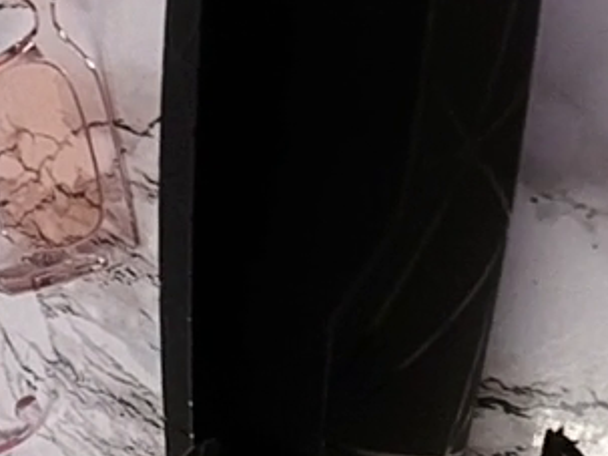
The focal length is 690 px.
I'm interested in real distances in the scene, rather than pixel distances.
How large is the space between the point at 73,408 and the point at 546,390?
0.181 m

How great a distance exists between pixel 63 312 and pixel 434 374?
0.163 metres

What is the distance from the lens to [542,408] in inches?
5.38

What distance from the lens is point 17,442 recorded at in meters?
0.290

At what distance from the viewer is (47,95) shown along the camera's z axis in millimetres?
211

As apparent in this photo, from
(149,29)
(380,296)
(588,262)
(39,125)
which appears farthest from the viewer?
(39,125)

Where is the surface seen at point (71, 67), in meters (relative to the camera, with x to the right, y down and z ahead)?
(-0.072, -0.047, 0.200)

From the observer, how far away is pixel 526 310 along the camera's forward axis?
0.133m

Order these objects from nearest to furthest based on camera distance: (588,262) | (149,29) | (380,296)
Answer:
(380,296)
(588,262)
(149,29)

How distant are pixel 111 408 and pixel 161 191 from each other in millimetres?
118

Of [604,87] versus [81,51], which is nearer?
[604,87]

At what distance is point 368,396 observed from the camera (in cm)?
10.2

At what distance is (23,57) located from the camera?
0.214 metres

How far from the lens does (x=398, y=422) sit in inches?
4.23

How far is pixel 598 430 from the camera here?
13.0 centimetres

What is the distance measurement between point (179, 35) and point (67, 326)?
141 millimetres

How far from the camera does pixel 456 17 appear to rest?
0.282 feet

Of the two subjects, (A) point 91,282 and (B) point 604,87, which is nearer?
(B) point 604,87

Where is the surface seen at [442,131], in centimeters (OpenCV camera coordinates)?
(1.9, -1.3, 9.2)

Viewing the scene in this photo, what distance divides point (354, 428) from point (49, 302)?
0.555 feet

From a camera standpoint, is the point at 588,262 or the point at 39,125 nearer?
the point at 588,262

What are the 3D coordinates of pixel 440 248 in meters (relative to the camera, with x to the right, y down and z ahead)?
(0.020, 0.003, 0.101)

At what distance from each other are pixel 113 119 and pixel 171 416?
0.278 ft
